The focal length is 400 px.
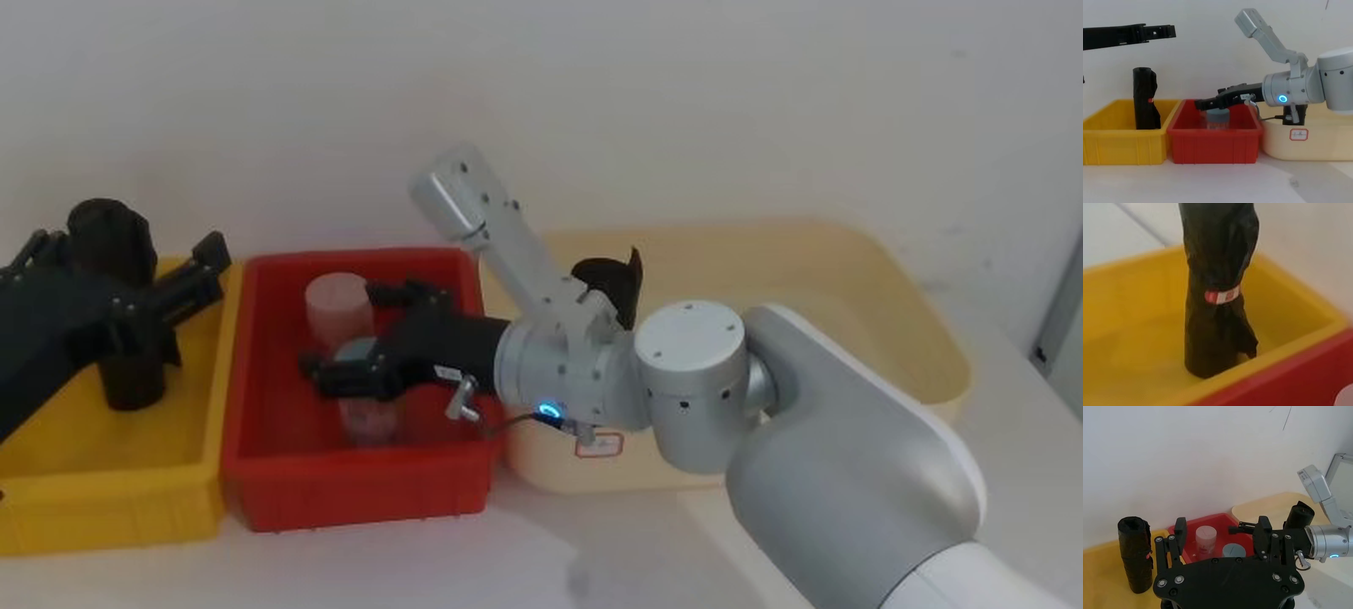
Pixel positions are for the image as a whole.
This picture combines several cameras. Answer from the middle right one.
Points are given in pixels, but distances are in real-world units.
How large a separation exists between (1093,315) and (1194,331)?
0.11 m

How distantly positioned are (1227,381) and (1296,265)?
15.1 centimetres

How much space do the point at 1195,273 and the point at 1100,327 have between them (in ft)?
0.45

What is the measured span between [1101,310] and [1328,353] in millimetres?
205

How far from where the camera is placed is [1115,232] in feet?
1.85

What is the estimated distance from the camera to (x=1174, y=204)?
1.667 ft

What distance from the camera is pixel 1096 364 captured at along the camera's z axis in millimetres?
354

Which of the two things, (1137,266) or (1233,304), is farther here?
(1137,266)

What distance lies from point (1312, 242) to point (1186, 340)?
0.429 feet

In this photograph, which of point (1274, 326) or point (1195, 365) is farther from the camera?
point (1274, 326)

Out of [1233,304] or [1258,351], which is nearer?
[1233,304]

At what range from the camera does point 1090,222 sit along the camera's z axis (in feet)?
1.93

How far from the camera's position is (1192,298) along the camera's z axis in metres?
0.30

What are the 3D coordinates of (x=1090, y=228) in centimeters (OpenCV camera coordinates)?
(-16.7, -9.8, 57.3)

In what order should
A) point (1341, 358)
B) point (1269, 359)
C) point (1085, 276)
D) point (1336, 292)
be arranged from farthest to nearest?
point (1085, 276)
point (1336, 292)
point (1341, 358)
point (1269, 359)

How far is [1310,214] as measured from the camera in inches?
12.86

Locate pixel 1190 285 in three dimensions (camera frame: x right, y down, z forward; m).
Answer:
(-0.019, -0.013, 0.297)

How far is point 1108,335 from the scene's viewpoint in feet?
1.26

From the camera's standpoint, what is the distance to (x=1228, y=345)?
0.32m

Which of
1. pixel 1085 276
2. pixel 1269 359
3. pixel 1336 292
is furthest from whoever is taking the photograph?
pixel 1085 276

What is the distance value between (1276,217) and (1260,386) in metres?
0.17

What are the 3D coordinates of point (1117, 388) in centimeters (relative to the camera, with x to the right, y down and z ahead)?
(-8.2, 6.9, 33.2)

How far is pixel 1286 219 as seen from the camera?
35.1cm
